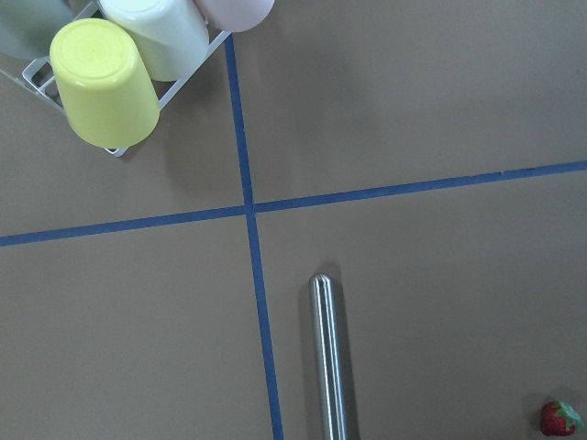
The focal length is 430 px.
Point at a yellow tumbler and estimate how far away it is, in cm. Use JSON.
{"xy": [106, 92], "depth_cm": 29.8}
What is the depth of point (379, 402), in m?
0.423
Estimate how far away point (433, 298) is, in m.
0.433
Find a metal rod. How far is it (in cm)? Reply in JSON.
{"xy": [321, 283], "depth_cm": 41.8}
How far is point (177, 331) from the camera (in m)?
0.427
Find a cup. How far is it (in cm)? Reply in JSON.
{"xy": [29, 22], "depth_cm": 34.4}
